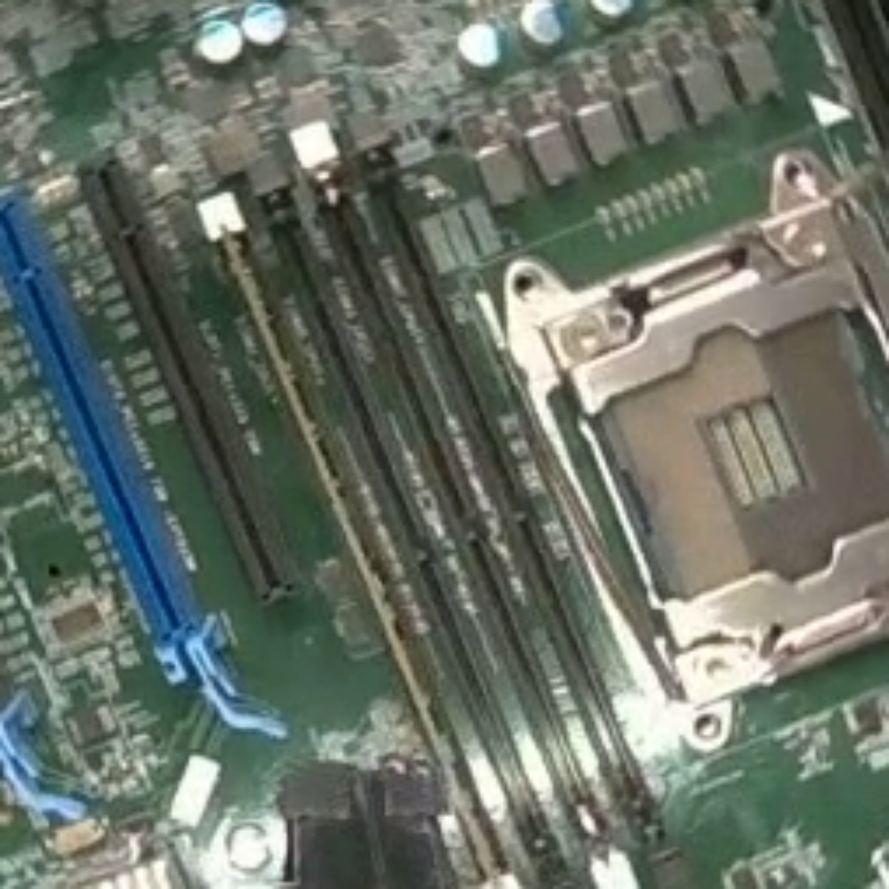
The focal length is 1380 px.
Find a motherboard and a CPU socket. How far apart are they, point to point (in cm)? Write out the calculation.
Motherboard: at (519, 295), depth: about 26.9 cm
CPU socket: at (743, 407), depth: about 26.9 cm
Offset across the image: about 4.9 cm
Depth offset = 26.9 - 26.9 = 0.0 cm
Straight-line distance = sqrt(offset across the image^2 + depth offset^2) = sqrt(4.9^2 + 0.0^2) = 4.9 cm
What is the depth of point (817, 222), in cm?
26.3
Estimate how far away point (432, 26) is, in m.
0.27
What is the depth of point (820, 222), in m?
0.26
